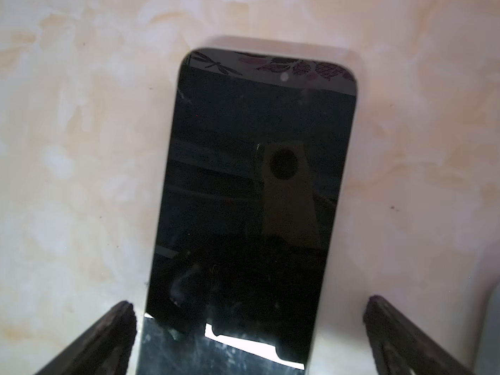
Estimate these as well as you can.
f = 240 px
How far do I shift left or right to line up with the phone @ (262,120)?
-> 0.7cm right.
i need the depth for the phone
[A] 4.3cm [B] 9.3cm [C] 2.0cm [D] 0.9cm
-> [B]
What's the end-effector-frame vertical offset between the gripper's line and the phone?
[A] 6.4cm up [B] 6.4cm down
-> [A]
